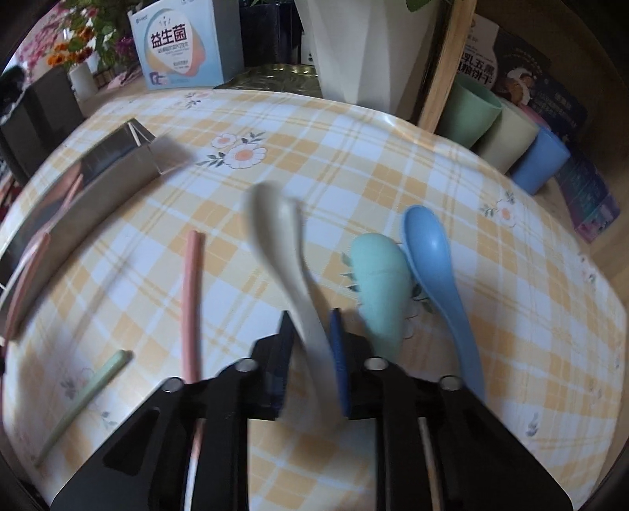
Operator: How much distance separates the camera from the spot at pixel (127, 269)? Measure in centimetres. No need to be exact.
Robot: 14 cm
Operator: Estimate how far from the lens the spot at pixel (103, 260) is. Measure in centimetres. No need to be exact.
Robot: 14 cm
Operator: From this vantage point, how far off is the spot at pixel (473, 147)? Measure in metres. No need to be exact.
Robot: 0.25 m
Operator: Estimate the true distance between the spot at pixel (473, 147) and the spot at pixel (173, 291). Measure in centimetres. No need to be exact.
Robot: 37 cm
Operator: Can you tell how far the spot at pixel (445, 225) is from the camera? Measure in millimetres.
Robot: 172 mm
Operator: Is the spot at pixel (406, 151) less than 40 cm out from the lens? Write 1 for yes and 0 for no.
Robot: 1
